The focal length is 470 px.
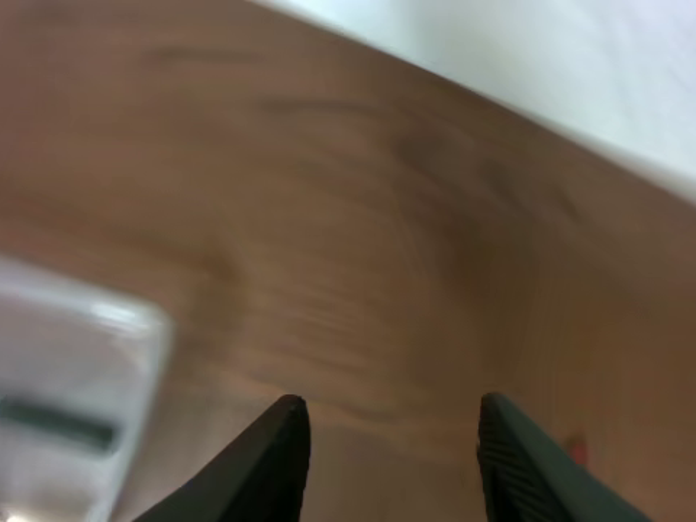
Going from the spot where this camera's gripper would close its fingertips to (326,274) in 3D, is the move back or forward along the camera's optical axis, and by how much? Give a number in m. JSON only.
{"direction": "forward", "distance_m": 0.311}

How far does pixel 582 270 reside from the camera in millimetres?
447

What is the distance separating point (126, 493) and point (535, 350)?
0.351 metres

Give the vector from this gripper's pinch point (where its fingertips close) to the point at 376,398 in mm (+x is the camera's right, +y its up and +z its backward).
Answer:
(17, -80, -297)

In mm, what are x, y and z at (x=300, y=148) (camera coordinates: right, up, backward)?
(-41, 100, -424)

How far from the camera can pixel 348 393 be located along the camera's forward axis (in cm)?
38.9

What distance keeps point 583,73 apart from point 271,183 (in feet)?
0.950

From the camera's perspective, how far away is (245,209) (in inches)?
15.96

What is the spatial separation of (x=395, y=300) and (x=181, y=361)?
178 mm

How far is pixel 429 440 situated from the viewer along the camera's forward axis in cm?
39.2

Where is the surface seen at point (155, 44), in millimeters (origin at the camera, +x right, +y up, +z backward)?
(-166, 189, -421)

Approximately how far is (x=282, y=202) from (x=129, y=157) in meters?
0.127

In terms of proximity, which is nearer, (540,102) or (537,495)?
(537,495)

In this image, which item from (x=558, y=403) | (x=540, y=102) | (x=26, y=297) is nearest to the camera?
(x=26, y=297)

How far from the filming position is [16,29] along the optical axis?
0.404 m

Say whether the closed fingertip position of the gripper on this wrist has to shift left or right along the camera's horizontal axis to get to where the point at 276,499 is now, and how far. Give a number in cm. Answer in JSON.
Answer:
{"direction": "left", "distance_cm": 1.9}

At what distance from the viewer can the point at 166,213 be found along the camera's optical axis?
394mm

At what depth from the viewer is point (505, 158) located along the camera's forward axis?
0.457 m

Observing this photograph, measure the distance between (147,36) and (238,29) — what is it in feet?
0.256

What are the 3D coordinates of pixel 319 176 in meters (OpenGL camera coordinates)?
(-0.024, 0.075, -0.422)

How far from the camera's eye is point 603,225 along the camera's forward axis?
46.2 centimetres

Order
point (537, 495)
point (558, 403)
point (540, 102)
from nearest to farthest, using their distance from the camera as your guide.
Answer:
point (537, 495), point (558, 403), point (540, 102)

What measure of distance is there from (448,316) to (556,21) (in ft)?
0.841

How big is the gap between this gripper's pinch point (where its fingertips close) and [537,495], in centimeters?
3.8

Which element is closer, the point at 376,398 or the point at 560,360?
the point at 376,398

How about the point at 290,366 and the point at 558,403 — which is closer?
the point at 290,366

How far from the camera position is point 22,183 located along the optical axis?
38.1 cm
